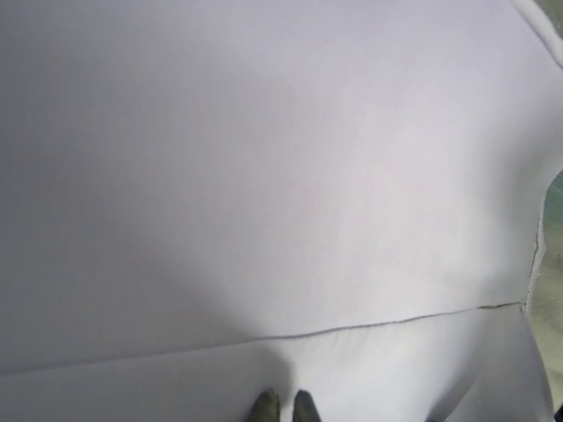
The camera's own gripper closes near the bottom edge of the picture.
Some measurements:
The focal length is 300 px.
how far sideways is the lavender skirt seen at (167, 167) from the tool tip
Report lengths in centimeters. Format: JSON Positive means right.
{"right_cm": -2.6}
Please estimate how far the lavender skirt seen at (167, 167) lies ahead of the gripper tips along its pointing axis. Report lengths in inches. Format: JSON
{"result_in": 0.3}
